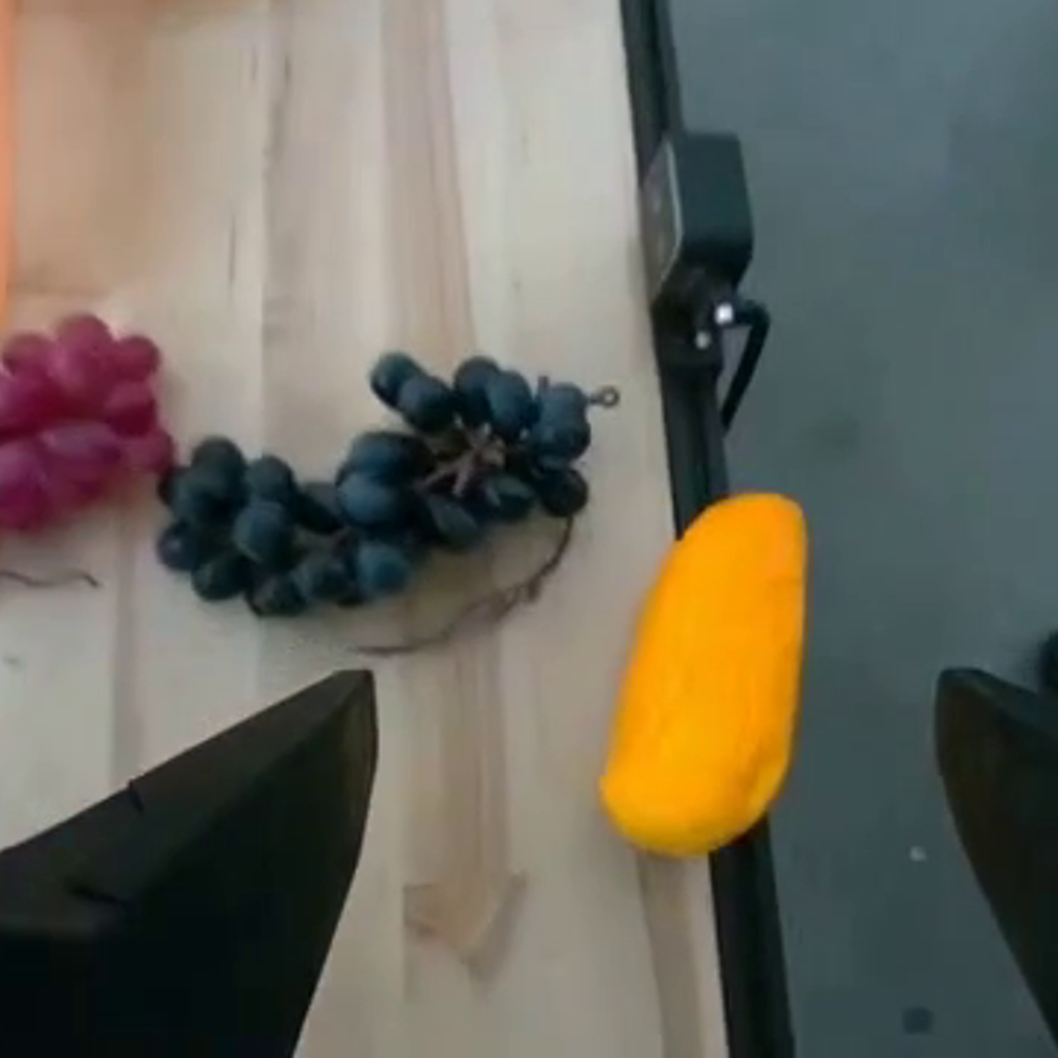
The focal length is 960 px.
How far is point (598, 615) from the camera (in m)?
0.320
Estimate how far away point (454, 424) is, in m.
0.303
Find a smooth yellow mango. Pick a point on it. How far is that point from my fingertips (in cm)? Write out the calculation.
Where the fingertips would meet: at (663, 703), depth ~ 11.0 cm
Smooth yellow mango: at (712, 674), depth ~ 27.3 cm
Ahead = object depth - fingertip depth = 27.3 - 11.0 = 16.3 cm
Right of the fingertips ~ 2.9 cm
Down from the fingertips ~ 2.0 cm
Distance = sqrt(ahead**2 + right**2 + down**2) = sqrt(16.3**2 + 2.9**2 + 2.0**2) = 16.7 cm
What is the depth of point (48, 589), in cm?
30.8
